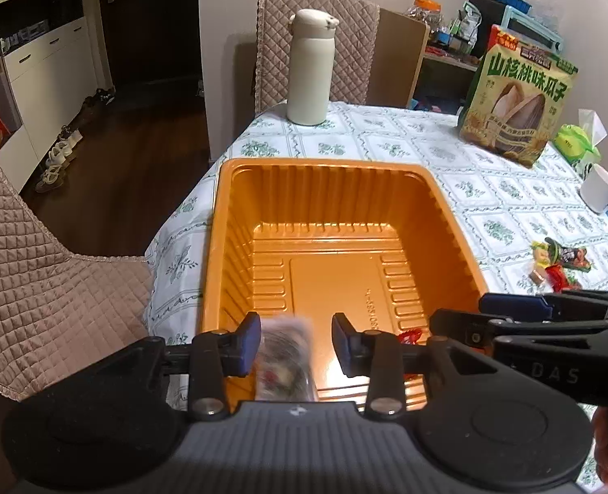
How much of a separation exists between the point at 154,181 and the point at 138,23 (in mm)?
1763

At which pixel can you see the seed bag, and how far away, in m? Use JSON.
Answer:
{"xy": [517, 109], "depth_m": 0.404}

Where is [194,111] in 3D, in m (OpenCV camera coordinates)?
(-0.785, -0.981, 1.944)

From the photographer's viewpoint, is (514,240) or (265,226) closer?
(265,226)

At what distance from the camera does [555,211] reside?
0.41m

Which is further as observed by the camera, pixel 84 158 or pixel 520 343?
pixel 84 158

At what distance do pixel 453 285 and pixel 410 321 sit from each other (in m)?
0.05

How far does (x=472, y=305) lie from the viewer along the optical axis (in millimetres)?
212

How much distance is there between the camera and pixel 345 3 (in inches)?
31.29

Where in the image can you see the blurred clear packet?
[285,358]

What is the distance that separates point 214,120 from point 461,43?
1131 mm

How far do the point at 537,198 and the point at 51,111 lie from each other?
8.299 feet

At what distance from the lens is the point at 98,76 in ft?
6.47

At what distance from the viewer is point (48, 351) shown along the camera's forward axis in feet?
1.50

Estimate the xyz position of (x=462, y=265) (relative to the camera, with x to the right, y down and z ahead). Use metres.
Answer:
(0.133, 0.016, 0.231)

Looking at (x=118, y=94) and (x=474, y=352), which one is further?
(x=118, y=94)

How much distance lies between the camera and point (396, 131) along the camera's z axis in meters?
0.48

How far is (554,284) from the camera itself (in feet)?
0.96

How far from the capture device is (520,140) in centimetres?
44.8
